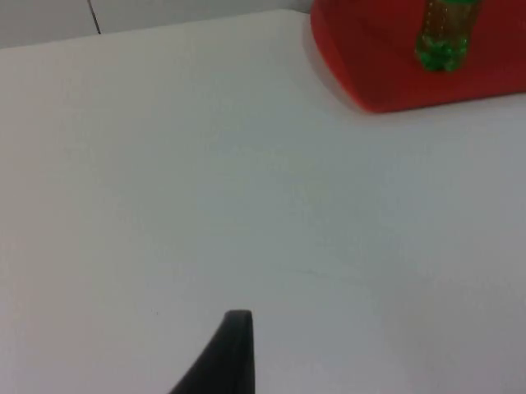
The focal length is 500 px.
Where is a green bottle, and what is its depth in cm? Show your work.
Position in the image: (442, 41)
Edge pixels: (423, 27), (469, 38)
Apparent size = √((469 − 423)² + (38 − 27)²) = 47 px
True size ≈ 5.7 cm
Depth = focal length × true size / apparent size = 500 × 5.7 / 47 = 60.6 cm
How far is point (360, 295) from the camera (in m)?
0.449
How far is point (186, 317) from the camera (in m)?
0.439
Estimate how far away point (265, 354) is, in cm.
41.7
